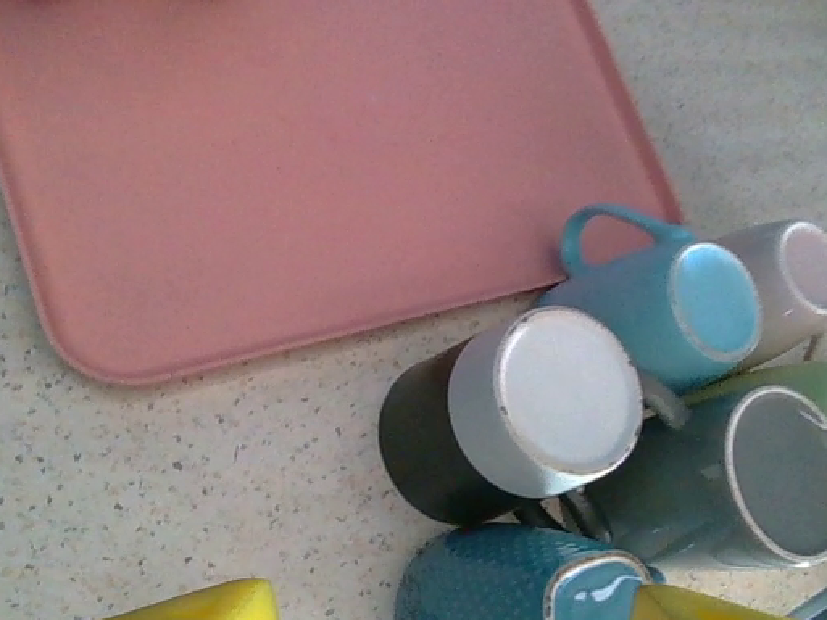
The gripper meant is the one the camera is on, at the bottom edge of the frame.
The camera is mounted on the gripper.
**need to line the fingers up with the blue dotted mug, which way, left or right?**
right

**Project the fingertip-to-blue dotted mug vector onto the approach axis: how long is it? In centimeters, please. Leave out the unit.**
9.0

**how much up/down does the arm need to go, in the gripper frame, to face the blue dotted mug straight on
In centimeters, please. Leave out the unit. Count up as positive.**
-9.9

